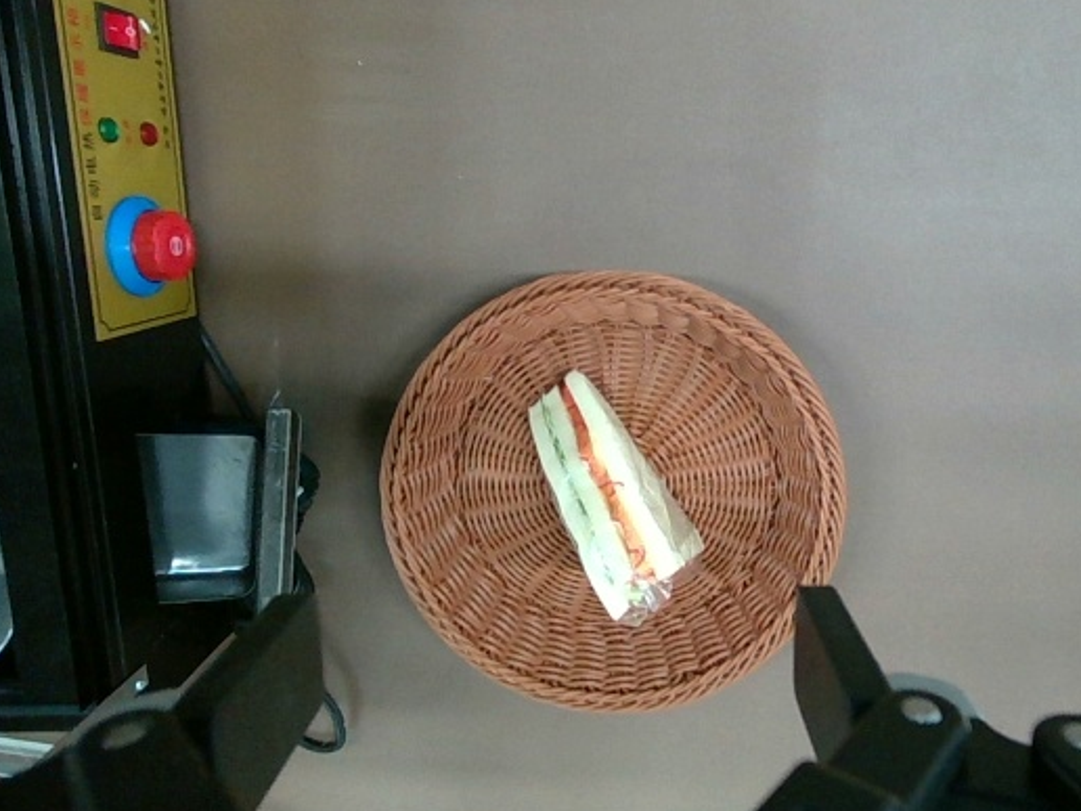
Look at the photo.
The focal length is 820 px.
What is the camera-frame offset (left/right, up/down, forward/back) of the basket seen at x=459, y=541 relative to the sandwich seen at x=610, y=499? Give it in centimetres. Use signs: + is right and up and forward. -10.8, -4.7, 8.7
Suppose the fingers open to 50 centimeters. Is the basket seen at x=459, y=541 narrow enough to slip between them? Yes.
